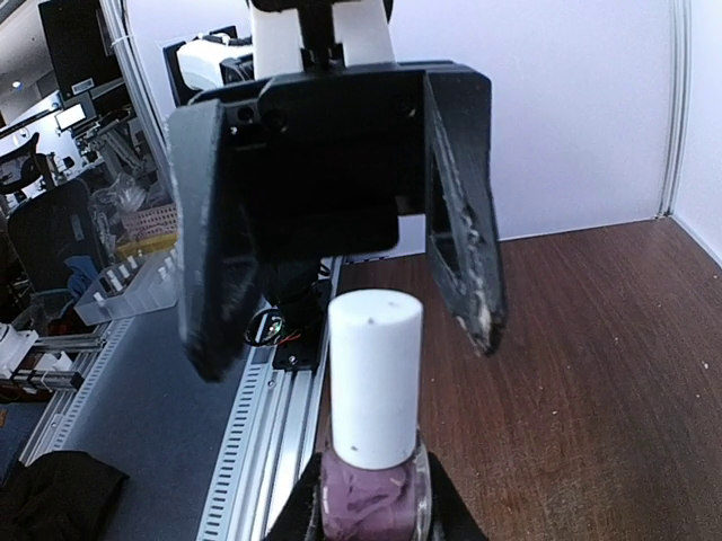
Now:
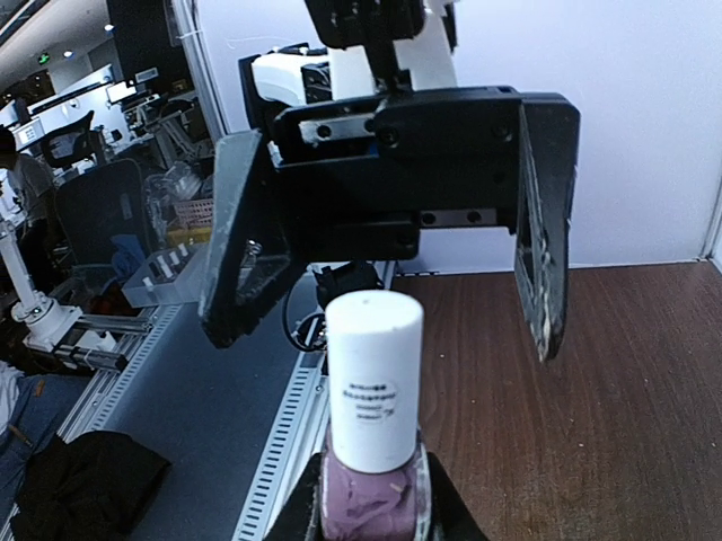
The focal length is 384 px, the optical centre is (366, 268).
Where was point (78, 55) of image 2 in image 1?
[26, 85]
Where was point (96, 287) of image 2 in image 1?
[54, 313]
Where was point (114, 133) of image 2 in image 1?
[66, 160]
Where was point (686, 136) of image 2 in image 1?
[629, 93]
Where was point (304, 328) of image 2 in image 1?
[254, 325]
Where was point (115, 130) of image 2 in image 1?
[67, 157]
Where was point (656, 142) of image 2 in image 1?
[598, 101]
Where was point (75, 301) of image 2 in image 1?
[33, 328]
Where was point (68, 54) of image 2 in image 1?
[16, 84]
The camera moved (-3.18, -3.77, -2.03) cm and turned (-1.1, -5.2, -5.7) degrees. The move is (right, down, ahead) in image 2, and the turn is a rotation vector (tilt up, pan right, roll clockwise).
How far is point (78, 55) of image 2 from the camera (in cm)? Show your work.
Match in image 1: (26, 85)
Lens distortion: too large to triangulate
Depth: about 337.3 cm
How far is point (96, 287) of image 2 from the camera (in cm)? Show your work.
Match in image 1: (54, 313)
Lens distortion: too large to triangulate
Depth: about 122.7 cm
